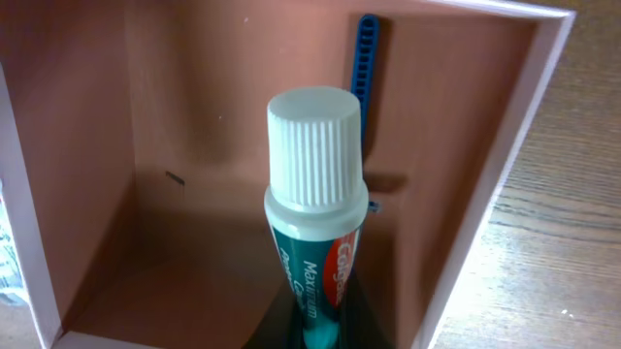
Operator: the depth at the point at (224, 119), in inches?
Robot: About 8 inches.
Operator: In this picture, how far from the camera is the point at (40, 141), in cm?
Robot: About 14 centimeters.
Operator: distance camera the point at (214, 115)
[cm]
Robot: About 20 centimeters.
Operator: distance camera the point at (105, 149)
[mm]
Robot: About 185 millimeters.
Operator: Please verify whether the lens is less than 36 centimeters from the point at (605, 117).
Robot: Yes.
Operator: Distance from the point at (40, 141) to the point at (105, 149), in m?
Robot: About 0.05 meters.
